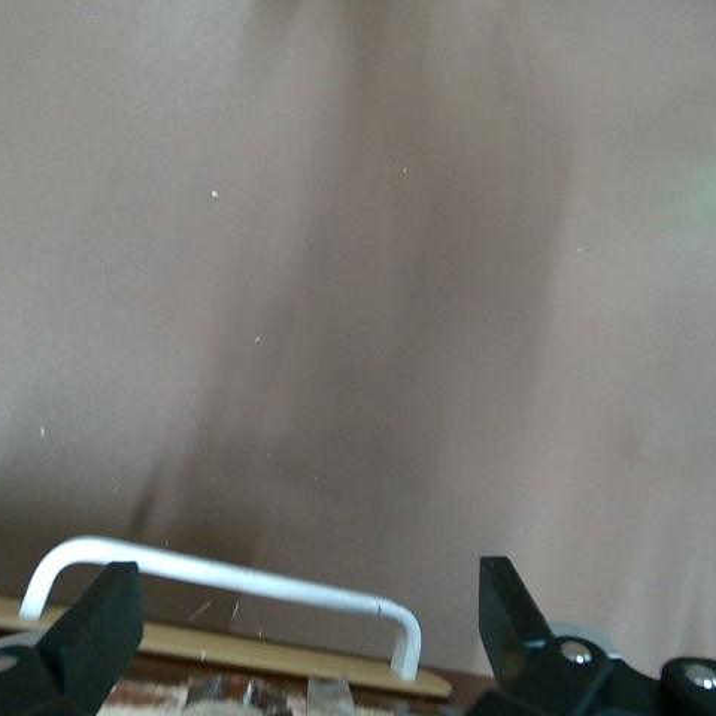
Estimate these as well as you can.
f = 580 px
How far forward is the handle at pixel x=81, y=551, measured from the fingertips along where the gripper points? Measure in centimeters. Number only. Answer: 6.6
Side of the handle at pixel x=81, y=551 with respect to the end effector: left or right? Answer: left
